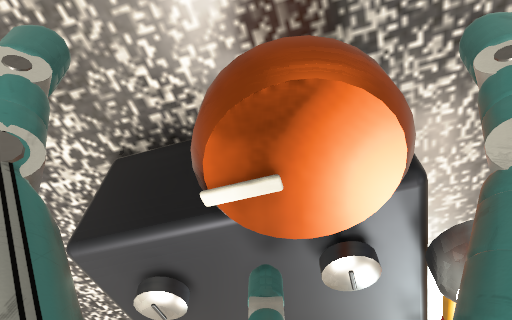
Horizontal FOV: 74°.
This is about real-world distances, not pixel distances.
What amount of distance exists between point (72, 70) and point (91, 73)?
1.3 cm

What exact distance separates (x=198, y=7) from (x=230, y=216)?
0.141m

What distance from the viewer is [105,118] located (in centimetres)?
26.6

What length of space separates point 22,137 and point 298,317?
9.08 inches

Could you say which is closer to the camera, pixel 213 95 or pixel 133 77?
pixel 213 95

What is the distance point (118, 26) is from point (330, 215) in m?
0.183

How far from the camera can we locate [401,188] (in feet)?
0.575

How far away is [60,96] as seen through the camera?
0.836 feet

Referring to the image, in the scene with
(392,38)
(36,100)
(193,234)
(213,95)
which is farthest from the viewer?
(392,38)

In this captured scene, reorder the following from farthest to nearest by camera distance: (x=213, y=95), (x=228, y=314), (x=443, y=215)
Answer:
(x=443, y=215)
(x=228, y=314)
(x=213, y=95)

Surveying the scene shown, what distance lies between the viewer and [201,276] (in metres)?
0.221

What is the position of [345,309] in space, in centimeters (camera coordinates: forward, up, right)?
(24.4, -10.7, 6.4)

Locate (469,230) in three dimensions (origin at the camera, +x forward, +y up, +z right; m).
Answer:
(0.177, -0.037, 0.111)

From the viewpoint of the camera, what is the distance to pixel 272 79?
0.114m

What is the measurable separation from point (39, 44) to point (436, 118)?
10.31 inches

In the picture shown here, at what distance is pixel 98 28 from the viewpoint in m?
0.225

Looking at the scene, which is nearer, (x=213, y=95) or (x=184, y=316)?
(x=213, y=95)

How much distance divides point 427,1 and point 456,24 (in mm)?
27

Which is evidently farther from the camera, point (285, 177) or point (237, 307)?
point (237, 307)

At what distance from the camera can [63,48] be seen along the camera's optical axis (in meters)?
0.108

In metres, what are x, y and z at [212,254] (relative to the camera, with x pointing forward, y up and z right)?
(0.208, -0.058, -0.027)

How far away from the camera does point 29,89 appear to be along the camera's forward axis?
85 mm

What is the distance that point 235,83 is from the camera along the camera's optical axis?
0.119 m
